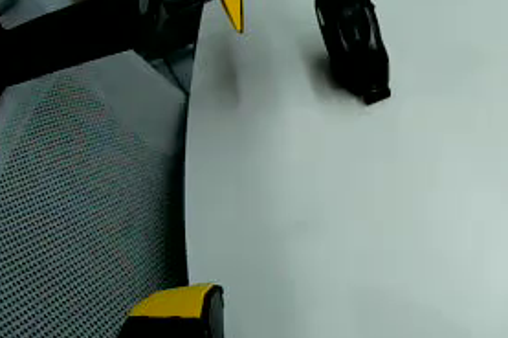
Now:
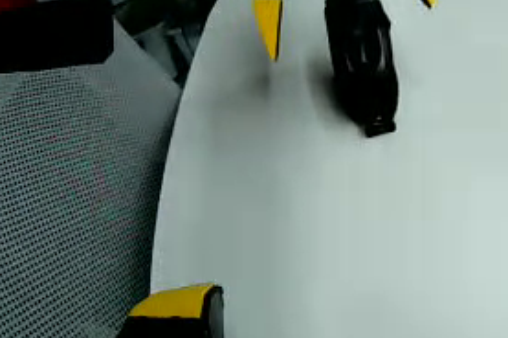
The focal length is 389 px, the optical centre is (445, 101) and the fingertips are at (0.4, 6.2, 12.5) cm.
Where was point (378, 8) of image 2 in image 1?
out of view
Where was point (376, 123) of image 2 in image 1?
[373, 91]
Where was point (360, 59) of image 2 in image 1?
[353, 37]
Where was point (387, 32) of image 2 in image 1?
[372, 11]
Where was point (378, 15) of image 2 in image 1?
out of view
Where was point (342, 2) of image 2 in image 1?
out of view
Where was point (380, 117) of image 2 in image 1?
[376, 85]
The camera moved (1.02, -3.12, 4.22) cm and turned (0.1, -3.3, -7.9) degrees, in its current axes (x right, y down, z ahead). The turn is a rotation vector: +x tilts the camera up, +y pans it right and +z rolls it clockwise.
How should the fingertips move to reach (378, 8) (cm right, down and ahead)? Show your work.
Match in image 1: out of view, so can't triangulate
Depth ≈ 27.4 cm
Right of the camera ≈ -4.8 cm
Down from the camera ≈ -6.7 cm
From the fingertips = (right, down, depth) − fingertips = (-4.8, -6.7, 27.4) − (0.4, 6.2, 12.5) = (-5.2, -12.9, 14.9) cm
Between the fingers? no
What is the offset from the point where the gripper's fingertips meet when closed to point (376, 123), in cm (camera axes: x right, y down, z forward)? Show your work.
Match in image 1: (373, 91)
Lens distortion: small
With the camera's turn undone = (373, 91) rotated by (-0.1, 3.3, 7.9) degrees = (398, 84)
Parallax in y = 84 − 123 = -39 px
Pixels from centre = 84 − 101 = -17 px
Depth = (focal length × move down − pixels from centre × move ahead) ÷ parallax = (389 × (-3.12) − (-17) × 4.22) ÷ (-39) = (-1213.68 − (-71.74)) ÷ (-39) = -1141.94 ÷ (-39) = 29.3 cm
Right of the camera = (x − centre x) × depth ÷ focal length = (376 − 445) × 29.3 ÷ 389 = -5.2 cm
Down from the camera = (y − centre y) × depth ÷ focal length = (123 − 101) × 29.3 ÷ 389 = 1.7 cm
From the fingertips = (right, down, depth) − fingertips = (-5.2, 1.7, 29.3) − (0.4, 6.2, 12.5) = (-5.6, -4.5, 16.8) cm
Between the fingers? no
